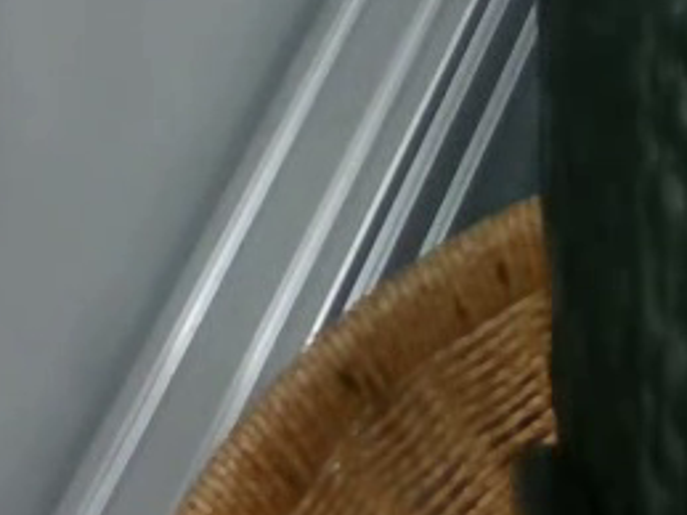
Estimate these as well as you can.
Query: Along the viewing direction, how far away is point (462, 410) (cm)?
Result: 32.5 cm from the camera.
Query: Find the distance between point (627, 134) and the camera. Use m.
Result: 0.145 m.
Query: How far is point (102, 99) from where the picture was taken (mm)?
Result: Roughly 416 mm.
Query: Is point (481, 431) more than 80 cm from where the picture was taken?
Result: No.
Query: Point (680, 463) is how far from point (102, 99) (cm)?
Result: Estimated: 29.3 cm.
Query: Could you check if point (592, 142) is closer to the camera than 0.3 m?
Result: Yes.
